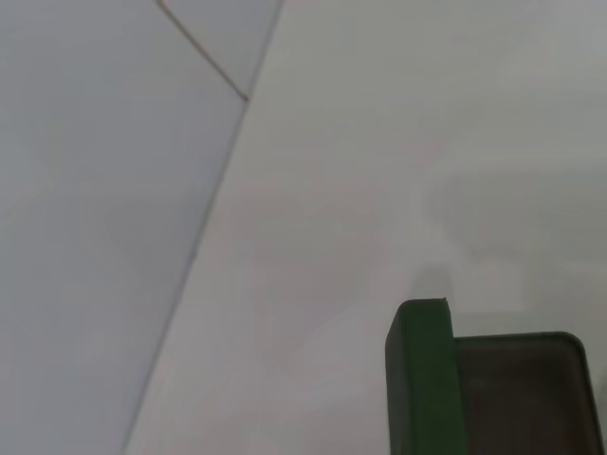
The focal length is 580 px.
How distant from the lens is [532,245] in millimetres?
321

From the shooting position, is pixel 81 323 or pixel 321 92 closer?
pixel 81 323

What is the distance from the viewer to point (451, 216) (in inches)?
13.88

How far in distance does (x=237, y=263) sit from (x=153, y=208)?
7.3 cm

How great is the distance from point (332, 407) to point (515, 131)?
7.88 inches

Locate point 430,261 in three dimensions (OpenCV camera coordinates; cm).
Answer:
(7.9, 1.9, 34.5)

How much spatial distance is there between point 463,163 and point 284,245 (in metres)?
0.132

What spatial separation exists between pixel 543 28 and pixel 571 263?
0.557 feet

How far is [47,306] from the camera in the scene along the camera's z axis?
0.321m

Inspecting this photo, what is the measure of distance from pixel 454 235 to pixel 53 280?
0.760 ft

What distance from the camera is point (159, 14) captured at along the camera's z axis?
1.268 ft

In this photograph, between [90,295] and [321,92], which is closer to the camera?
[90,295]

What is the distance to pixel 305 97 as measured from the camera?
467 mm

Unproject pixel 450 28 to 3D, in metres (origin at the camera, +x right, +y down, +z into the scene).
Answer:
(0.112, -0.147, 0.424)

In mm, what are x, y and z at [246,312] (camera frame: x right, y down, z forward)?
(-35, 56, 391)

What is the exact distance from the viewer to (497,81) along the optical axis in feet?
1.255

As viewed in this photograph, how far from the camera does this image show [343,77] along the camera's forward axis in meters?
0.457

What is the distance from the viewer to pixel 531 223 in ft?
1.072

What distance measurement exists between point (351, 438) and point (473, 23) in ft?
0.971

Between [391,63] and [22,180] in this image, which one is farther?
[391,63]

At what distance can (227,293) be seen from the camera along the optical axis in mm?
407
